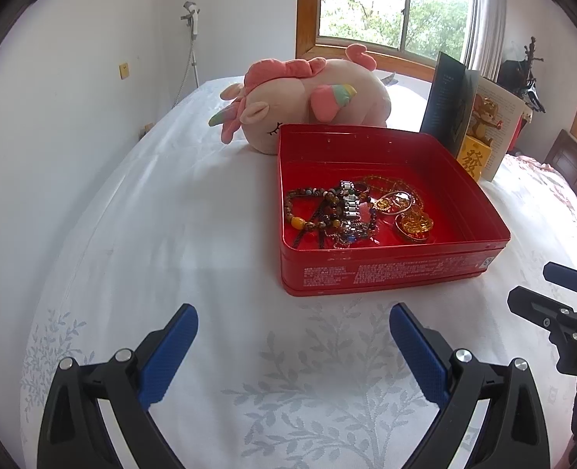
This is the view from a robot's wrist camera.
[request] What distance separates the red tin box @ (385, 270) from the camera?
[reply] Relative to the camera, the red tin box @ (385, 270) sits at a depth of 18.9 cm.
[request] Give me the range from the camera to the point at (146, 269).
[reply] The point at (146, 269) lies at roughly 23.7 cm from the camera.
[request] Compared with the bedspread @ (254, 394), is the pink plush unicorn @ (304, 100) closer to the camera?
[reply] no
